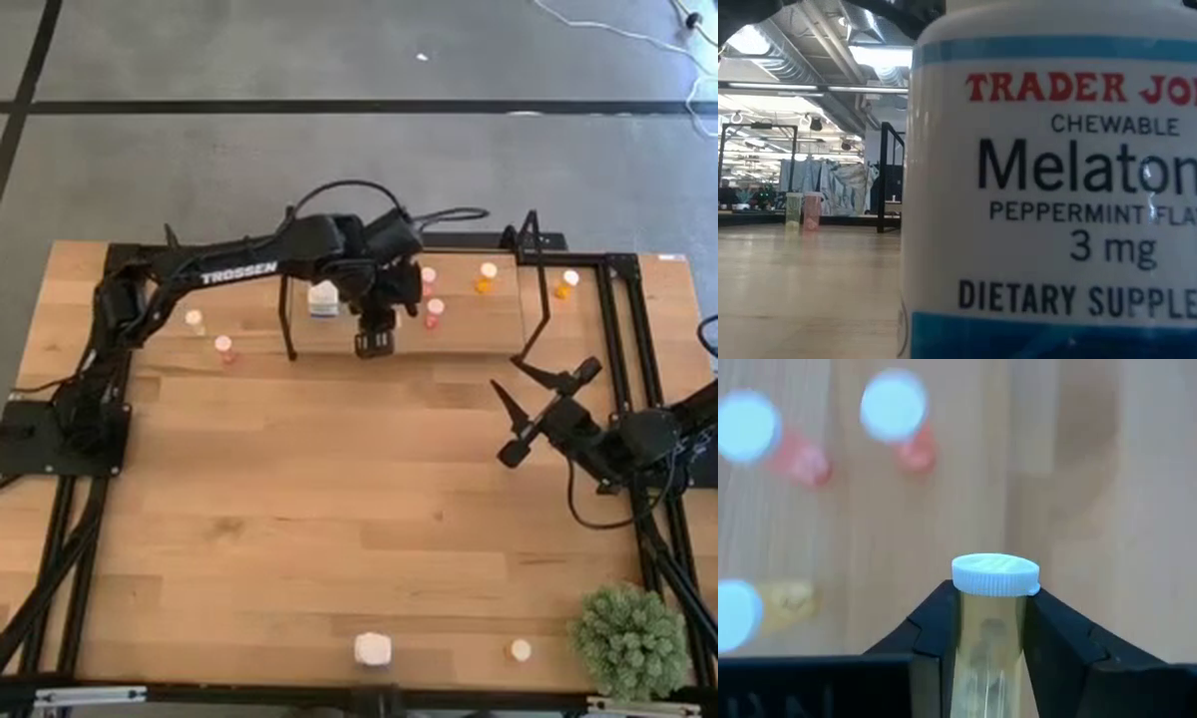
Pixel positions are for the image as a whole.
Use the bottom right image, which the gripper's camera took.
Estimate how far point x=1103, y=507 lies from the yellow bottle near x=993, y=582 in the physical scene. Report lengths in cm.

21

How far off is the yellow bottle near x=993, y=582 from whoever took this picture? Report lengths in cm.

9

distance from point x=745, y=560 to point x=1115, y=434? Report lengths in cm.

31

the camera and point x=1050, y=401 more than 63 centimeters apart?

no

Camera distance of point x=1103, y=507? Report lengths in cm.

26

